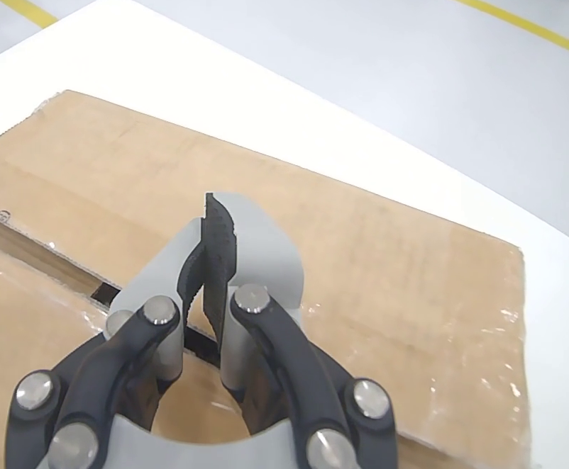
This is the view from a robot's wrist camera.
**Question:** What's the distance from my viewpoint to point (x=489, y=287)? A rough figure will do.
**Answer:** around 186 mm

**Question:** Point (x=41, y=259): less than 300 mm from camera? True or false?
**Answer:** true

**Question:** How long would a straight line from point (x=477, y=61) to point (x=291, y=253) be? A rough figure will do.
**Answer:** around 1786 mm

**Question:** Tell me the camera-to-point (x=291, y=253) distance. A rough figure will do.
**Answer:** around 96 mm

